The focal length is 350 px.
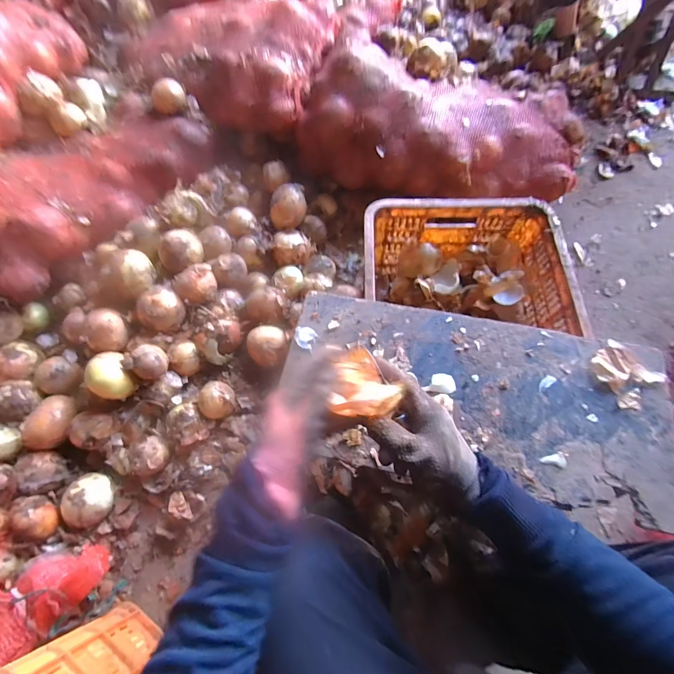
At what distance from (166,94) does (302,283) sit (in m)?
0.576

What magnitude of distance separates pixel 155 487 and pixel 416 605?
59.3 centimetres

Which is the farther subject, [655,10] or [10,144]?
[655,10]

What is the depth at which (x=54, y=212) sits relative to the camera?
0.811m

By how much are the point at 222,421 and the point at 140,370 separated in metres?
0.204

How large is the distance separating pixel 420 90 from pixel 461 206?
1.380ft

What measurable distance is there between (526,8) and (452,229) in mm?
1182

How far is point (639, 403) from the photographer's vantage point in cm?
49.5

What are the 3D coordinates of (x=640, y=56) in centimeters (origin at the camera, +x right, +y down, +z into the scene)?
(94.8, -87.8, 110.8)

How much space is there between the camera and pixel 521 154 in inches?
33.08

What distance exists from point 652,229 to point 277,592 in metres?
1.222

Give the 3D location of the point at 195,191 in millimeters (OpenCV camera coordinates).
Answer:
(-365, -377, 914)

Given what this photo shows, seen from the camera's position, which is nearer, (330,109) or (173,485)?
(173,485)

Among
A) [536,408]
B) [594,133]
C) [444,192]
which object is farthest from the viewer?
[594,133]

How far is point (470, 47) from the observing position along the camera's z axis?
43.40 inches

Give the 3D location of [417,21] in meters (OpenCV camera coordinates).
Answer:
(0.242, -0.947, 1.062)

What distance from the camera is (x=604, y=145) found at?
1.050 m

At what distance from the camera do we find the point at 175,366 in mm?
803

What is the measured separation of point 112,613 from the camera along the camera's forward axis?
2.191 ft

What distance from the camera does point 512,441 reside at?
485 mm

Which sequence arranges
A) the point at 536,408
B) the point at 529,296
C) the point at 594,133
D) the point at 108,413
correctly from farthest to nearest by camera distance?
the point at 594,133 > the point at 108,413 > the point at 529,296 > the point at 536,408

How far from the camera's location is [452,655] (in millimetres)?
655

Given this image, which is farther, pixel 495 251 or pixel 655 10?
pixel 655 10
